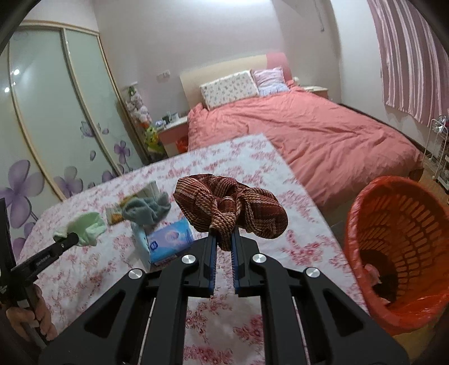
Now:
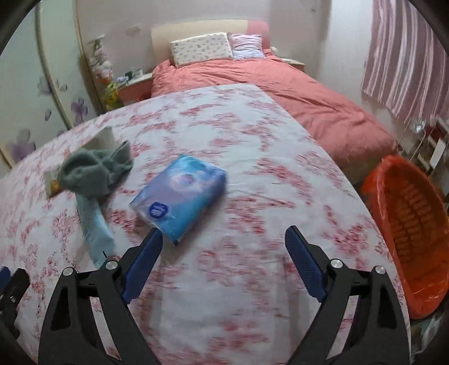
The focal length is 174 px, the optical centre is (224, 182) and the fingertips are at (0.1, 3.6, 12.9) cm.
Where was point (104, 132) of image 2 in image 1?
[150, 185]
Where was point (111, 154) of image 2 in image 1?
[155, 200]
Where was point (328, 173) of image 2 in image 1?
[299, 206]
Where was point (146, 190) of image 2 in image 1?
[179, 222]
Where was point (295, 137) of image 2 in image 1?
[281, 180]
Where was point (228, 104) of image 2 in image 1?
[237, 158]
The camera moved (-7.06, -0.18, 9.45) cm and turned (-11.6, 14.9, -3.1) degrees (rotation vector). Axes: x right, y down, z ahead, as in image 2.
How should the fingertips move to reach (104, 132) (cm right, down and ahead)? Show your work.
Match in image 1: (150, 185)
Lens distortion: too large to triangulate
Depth ≈ 17.5 cm
Right of the camera ≈ -15.2 cm
Down from the camera ≈ -6.3 cm
Offset = (right, down, depth) − fingertips = (-15.2, -6.3, 17.5) − (0.1, 3.6, 12.9) = (-15.3, -9.9, 4.6) cm
Between the fingers? no
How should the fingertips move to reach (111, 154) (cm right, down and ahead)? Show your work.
Match in image 1: (155, 200)
Lens distortion: too large to triangulate
Depth ≈ 16.4 cm
Right of the camera ≈ -12.8 cm
Down from the camera ≈ -3.1 cm
Offset = (right, down, depth) − fingertips = (-12.8, -3.1, 16.4) − (0.1, 3.6, 12.9) = (-12.9, -6.7, 3.5) cm
Between the fingers? no
